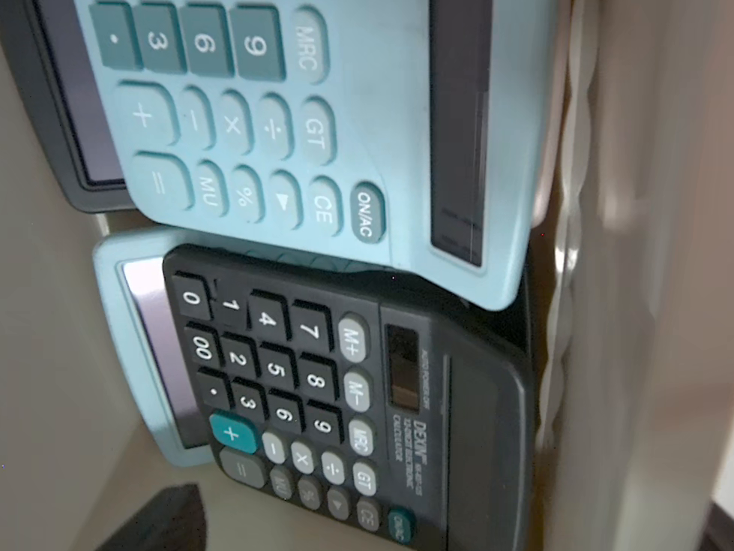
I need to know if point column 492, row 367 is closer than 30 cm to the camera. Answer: Yes.
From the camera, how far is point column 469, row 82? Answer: About 11.5 cm.
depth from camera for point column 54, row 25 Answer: About 17.3 cm.
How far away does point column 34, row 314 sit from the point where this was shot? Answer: About 20.5 cm.
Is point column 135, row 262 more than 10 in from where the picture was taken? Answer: No.
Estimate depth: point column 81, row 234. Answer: About 21.6 cm.
